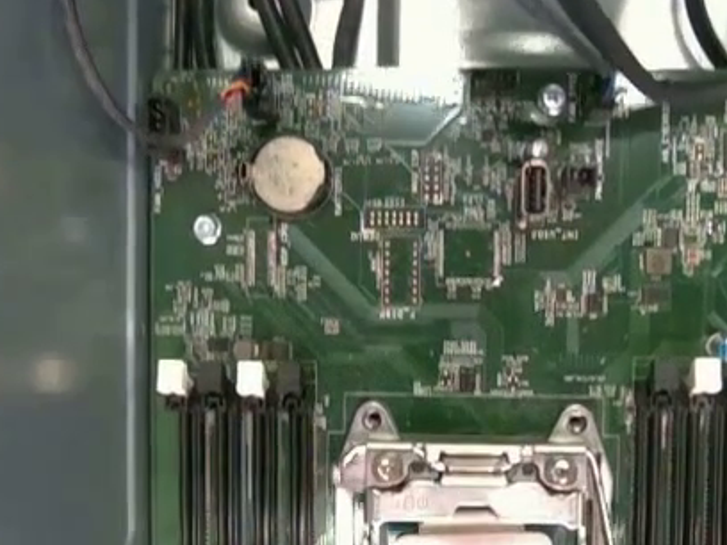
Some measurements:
**How far into the scene is the metal wall @ (x=4, y=349), counting from the camera?
A) 2.7 inches
B) 5.7 inches**
B

**How far off is the silver cpu cover @ (x=467, y=467) from the metal wall @ (x=4, y=349)?
A) 4.4 inches
B) 1.1 inches
C) 1.7 inches
D) 2.7 inches**
A

**Please report the distance between the lens and the silver cpu cover @ (x=467, y=467).
A) 7.2 inches
B) 2.0 inches
C) 13.9 inches
D) 3.8 inches**
A

**Determine whether pixel (x=186, y=113) is located at a distance greater than 13 inches from the camera.
A) Yes
B) No**
B

